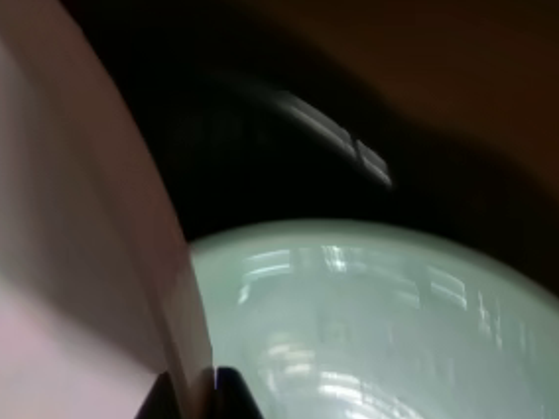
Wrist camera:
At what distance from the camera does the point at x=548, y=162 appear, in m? 0.213 metres
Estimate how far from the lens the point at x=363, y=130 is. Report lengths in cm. 20.7 centimetres
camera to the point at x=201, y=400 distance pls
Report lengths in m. 0.081 metres
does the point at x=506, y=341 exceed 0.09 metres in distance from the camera Yes
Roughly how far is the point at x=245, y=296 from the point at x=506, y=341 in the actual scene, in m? 0.076 metres
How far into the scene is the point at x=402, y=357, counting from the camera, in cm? 20.1 centimetres
